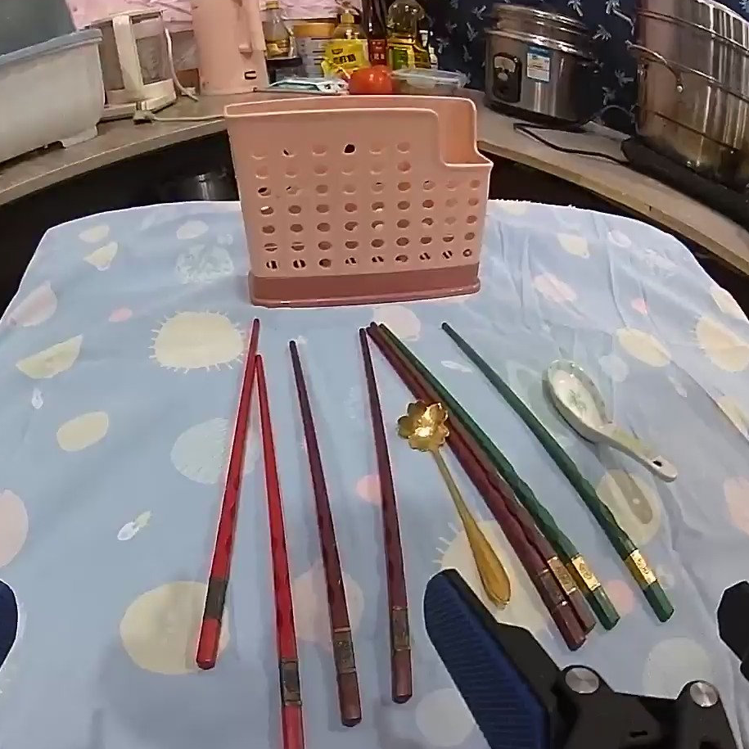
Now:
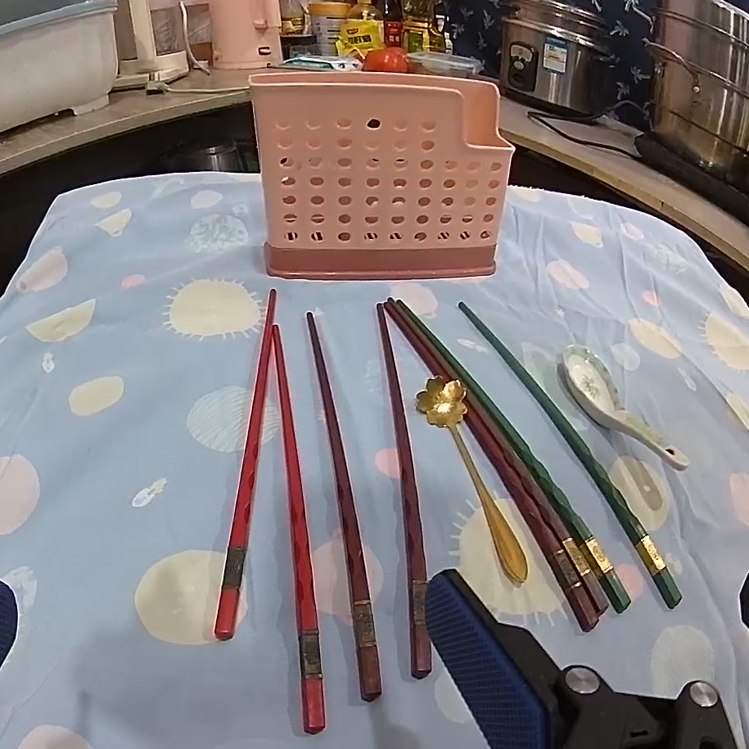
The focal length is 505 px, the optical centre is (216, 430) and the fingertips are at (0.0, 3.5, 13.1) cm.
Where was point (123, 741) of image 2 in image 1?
out of view
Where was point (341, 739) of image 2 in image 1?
out of view
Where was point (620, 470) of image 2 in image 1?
[608, 484]
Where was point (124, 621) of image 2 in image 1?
[111, 649]
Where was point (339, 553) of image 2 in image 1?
[319, 582]
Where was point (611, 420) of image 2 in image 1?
[598, 434]
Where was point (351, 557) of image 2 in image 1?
[331, 586]
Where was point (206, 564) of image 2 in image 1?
[189, 595]
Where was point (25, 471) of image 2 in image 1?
[15, 507]
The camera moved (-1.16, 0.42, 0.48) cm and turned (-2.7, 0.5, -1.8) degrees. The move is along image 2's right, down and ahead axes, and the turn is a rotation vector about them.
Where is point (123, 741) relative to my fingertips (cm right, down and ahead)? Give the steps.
Same point in image 1: out of view, so can't triangulate
Estimated depth ≈ 15.9 cm
Right of the camera ≈ -3.5 cm
Down from the camera ≈ 11.5 cm
From the fingertips = (right, down, depth) - fingertips = (-3.5, 11.5, 15.9) - (0.0, 3.5, 13.1) = (-3.5, 8.0, 2.8) cm
If I closed now, would that point be between the fingertips? no
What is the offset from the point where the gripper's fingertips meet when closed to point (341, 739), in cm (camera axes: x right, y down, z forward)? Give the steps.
Same point in image 1: out of view, so can't triangulate
Estimated depth ≈ 15.4 cm
Right of the camera ≈ 4.5 cm
Down from the camera ≈ 11.2 cm
From the fingertips = (right, down, depth) - fingertips = (4.5, 11.2, 15.4) - (0.0, 3.5, 13.1) = (4.5, 7.7, 2.3) cm
If I closed now, would that point be between the fingertips? no
